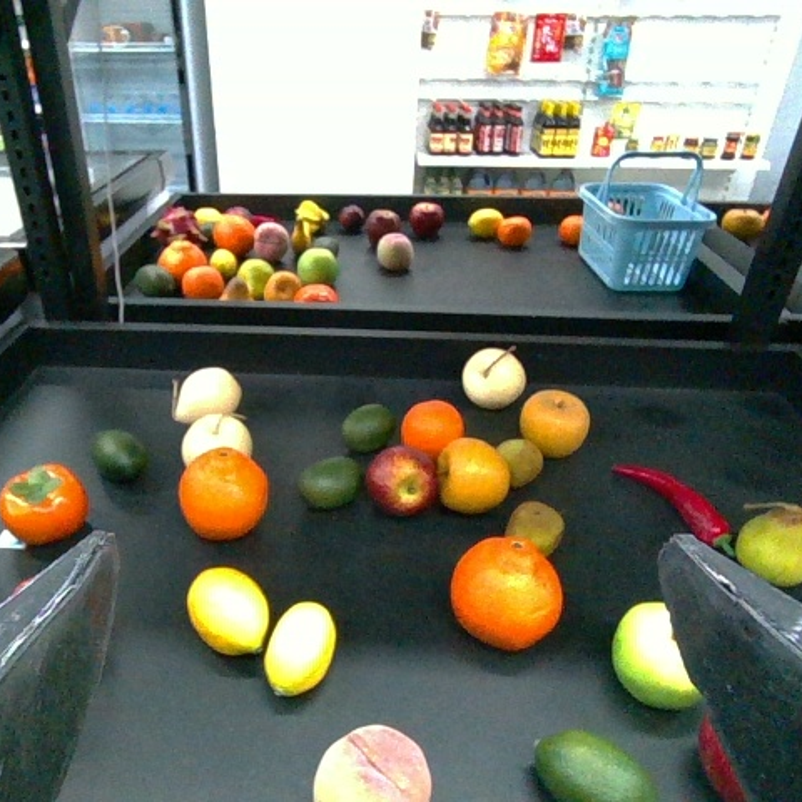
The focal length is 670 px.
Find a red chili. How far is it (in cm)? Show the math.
Pixel: (709, 527)
Edges: (634, 465), (728, 539)
Size in the image = √((728 - 634)² + (539 - 465)²) = 120 px
True size ≈ 14.3 cm
Distance from the camera = focal length · true size / size in the image = 670 · 14.3 / 120 = 79.8 cm
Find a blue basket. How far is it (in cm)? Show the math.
Pixel: (642, 229)
Edges: (583, 221), (714, 221)
Size in the image = 714 - 583 = 131 px
True size ≈ 29.9 cm
Distance from the camera = focal length · true size / size in the image = 670 · 29.9 / 131 = 152.9 cm
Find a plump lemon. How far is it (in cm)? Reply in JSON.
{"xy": [483, 224], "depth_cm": 184.1}
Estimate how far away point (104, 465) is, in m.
0.821
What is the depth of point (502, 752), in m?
0.534
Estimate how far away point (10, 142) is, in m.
0.985
